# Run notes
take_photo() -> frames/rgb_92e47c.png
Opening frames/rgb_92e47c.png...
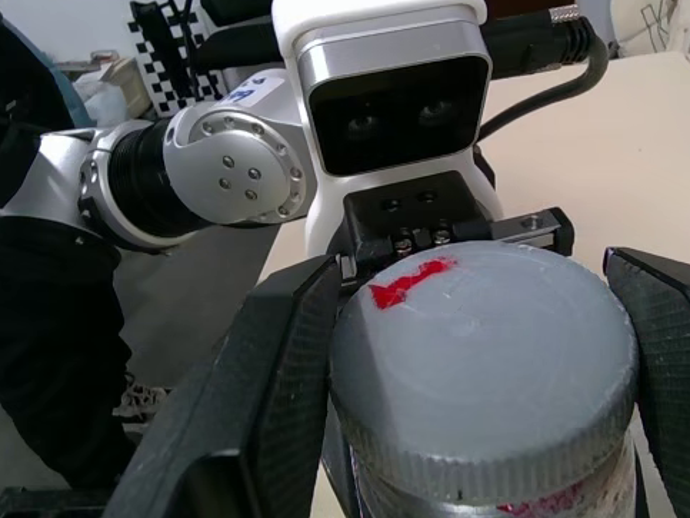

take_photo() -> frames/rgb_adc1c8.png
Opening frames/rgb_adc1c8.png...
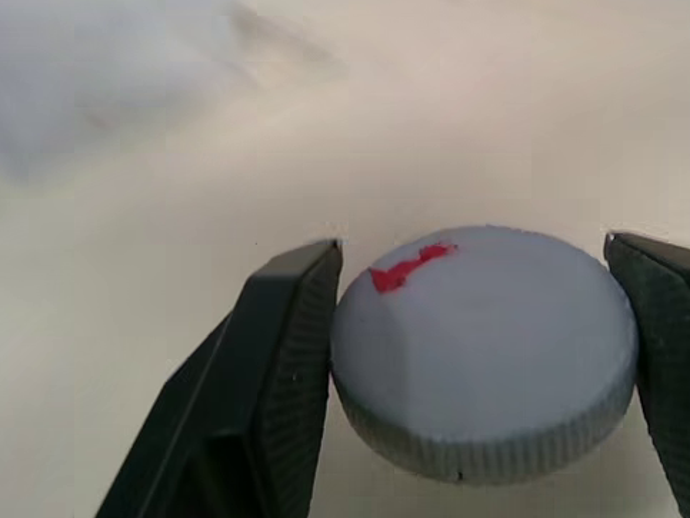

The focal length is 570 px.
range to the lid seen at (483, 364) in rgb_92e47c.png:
8.1 centimeters
